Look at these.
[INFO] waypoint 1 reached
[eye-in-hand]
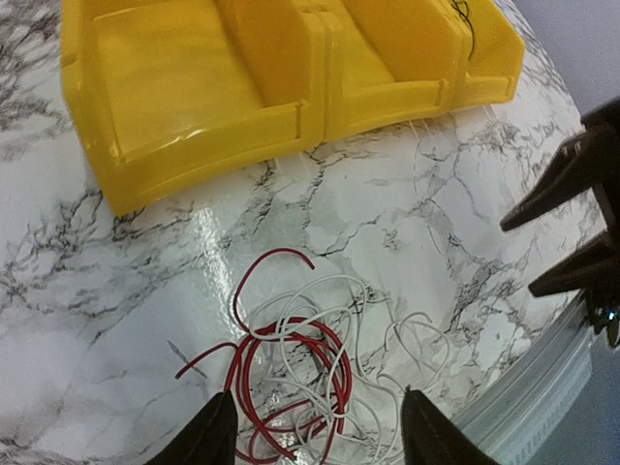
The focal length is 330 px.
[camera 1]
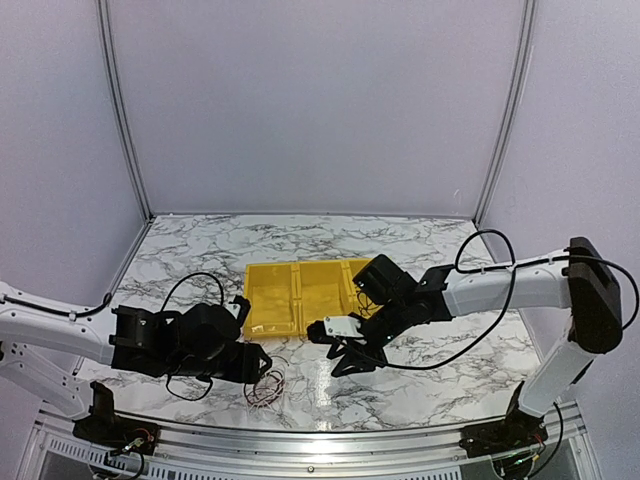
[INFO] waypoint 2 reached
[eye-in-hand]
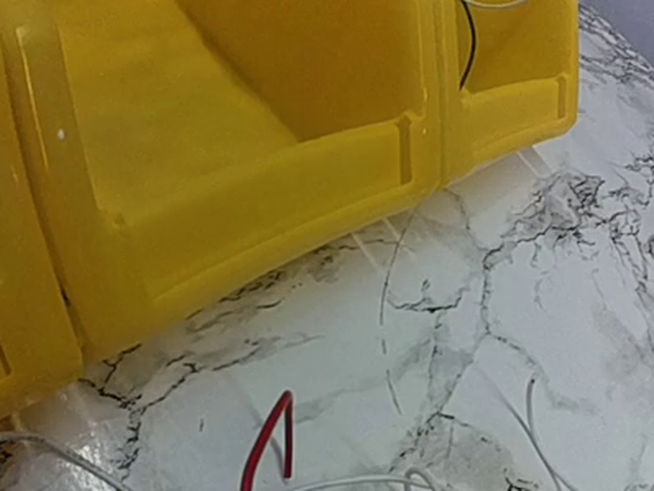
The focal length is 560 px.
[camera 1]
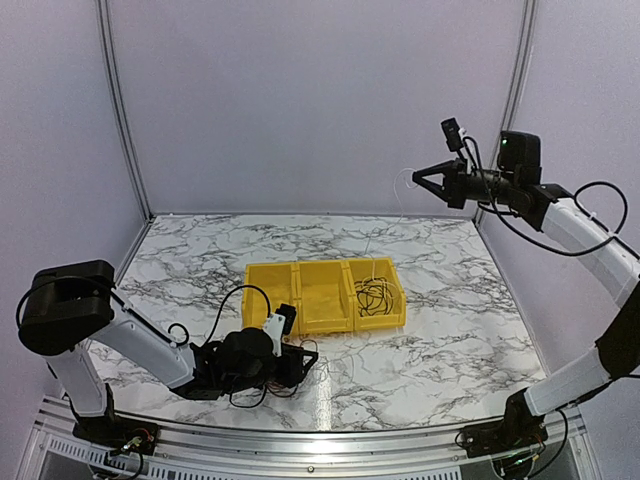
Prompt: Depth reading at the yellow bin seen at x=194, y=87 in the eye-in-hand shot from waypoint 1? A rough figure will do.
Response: About 19 cm.

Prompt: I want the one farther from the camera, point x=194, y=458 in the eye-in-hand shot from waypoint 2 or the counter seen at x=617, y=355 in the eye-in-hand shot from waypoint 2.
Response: My answer is the counter seen at x=617, y=355 in the eye-in-hand shot from waypoint 2.

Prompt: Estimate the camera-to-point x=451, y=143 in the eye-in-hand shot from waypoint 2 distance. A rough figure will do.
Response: Approximately 17 cm.

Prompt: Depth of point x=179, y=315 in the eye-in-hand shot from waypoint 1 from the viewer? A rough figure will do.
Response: 16 cm.

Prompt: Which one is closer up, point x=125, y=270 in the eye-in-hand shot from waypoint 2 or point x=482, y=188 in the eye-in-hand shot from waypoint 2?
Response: Point x=125, y=270 in the eye-in-hand shot from waypoint 2 is in front.

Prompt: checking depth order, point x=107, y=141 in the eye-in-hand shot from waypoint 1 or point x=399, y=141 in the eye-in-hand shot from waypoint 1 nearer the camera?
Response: Point x=107, y=141 in the eye-in-hand shot from waypoint 1 is nearer.

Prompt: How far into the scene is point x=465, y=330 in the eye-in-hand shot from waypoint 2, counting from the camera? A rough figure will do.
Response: Approximately 19 cm.

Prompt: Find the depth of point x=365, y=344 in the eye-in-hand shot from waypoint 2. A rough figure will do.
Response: The camera is 17 cm from point x=365, y=344 in the eye-in-hand shot from waypoint 2.

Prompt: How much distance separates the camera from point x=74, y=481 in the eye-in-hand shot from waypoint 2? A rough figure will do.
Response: I'd say 12 cm.

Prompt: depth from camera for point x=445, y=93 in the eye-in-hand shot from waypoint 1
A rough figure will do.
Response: I'd estimate 21 cm.

